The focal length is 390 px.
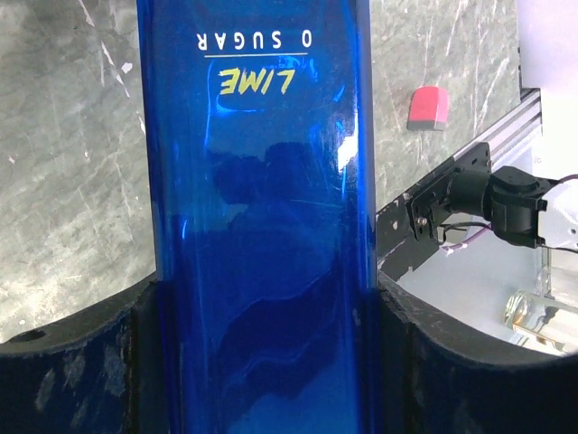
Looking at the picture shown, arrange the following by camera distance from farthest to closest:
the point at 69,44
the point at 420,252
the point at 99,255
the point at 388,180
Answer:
1. the point at 420,252
2. the point at 388,180
3. the point at 99,255
4. the point at 69,44

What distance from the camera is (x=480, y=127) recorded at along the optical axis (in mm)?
600

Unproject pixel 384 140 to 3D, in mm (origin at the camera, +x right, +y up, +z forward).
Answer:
(118, 94, 480)

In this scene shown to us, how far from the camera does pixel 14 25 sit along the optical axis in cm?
25.5

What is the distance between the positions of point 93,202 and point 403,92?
0.373 m

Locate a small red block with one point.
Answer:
(428, 108)

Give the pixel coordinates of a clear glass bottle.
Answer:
[554, 317]

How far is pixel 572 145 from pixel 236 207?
0.791m

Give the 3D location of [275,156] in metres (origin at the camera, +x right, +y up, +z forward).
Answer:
(-0.004, 0.017, 0.108)

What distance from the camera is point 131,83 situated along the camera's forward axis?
30.3cm

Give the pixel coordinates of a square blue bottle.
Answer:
(260,226)

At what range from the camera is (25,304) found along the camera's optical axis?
0.292m

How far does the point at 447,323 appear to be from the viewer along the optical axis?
0.085 meters

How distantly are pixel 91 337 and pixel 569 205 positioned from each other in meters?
0.509

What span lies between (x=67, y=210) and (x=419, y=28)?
17.31 inches

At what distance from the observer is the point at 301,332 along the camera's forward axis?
0.080 m

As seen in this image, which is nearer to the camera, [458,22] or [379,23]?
[379,23]

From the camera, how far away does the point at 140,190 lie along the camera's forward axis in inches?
12.74

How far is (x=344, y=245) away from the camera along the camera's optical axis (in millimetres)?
110

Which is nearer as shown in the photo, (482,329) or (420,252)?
(420,252)
